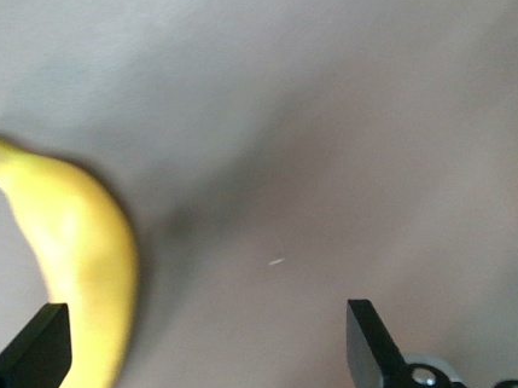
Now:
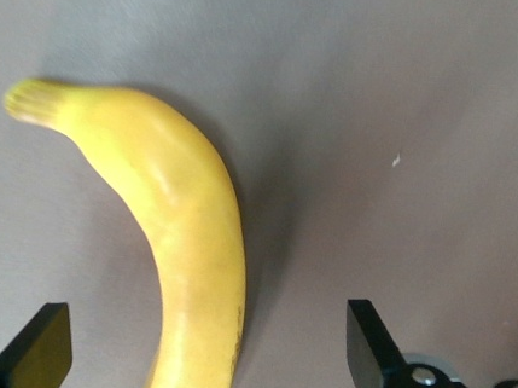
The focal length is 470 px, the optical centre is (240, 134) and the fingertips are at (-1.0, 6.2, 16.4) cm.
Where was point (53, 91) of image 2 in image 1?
out of view
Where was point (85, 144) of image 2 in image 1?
[14, 199]
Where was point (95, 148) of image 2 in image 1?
[22, 209]
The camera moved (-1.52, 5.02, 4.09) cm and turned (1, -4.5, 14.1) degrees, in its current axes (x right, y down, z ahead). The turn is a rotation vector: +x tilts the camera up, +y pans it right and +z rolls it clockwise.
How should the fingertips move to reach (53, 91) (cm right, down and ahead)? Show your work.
In image 1: out of view, so can't triangulate
Estimated depth ≈ 17.6 cm
Right of the camera = (x - centre x) × depth / focal length = (53 - 240) × 17.6 / 470 = -7.0 cm
Down from the camera = (y - centre y) × depth / focal length = (91 - 134) × 17.6 / 470 = -1.6 cm
From the fingertips = (right, down, depth) - fingertips = (-7.0, -1.6, 17.6) - (-1.0, 6.2, 16.4) = (-6.0, -7.8, 1.2) cm
Between the fingers? no
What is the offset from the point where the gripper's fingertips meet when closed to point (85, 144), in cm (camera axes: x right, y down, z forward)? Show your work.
In image 1: (14, 199)
Lens distortion: small
With the camera's turn undone = (14, 199) rotated by (-1, 4.5, -14.1) degrees = (79, 252)
Parallax in y = 252 - 144 = 108 px
Pixels from centre = 252 - 134 = 118 px
Depth = (focal length × move down - pixels from centre × move ahead) / parallax = (470 × 5.02 - 118 × 4.09) / 108 = (2359.4 - 482.62) / 108 = 1876.78 / 108 = 17.4 cm
Right of the camera = (x - centre x) × depth / focal length = (85 - 240) × 17.4 / 470 = -5.7 cm
Down from the camera = (y - centre y) × depth / focal length = (144 - 134) × 17.4 / 470 = 0.4 cm
From the fingertips = (right, down, depth) - fingertips = (-5.7, 0.4, 17.4) - (-1.0, 6.2, 16.4) = (-4.7, -5.8, 1.0) cm
Between the fingers? no
